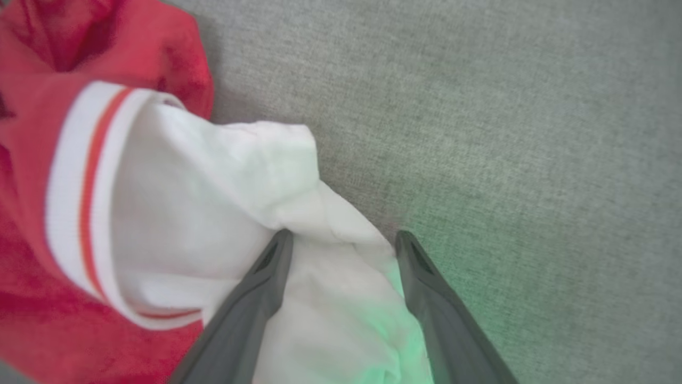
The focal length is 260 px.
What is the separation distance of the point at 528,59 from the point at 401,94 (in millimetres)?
59

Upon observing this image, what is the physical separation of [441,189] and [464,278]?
0.123 ft

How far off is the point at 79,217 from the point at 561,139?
0.552 feet

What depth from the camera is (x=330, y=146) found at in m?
0.112

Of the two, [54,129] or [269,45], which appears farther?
[269,45]

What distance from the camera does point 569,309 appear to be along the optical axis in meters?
0.104

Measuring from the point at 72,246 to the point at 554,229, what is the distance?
162 millimetres

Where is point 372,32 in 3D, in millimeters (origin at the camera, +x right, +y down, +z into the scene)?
(15, -71, 116)

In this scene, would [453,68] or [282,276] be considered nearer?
[282,276]

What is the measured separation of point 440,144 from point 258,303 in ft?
0.299

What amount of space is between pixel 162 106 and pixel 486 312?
5.37 inches

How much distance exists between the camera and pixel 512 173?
0.356ft

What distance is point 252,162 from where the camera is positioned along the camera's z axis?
8.5 centimetres

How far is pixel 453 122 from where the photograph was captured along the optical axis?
0.364 feet

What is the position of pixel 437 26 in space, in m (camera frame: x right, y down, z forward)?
(0.044, -0.073, 0.115)

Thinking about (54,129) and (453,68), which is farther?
(453,68)

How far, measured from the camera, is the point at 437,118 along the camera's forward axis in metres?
0.111

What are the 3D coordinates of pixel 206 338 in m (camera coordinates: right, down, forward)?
(-0.031, 0.034, 0.061)

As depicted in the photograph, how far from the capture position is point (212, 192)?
8.3cm

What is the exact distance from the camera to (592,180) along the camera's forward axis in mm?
108

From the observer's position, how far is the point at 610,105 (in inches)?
4.36
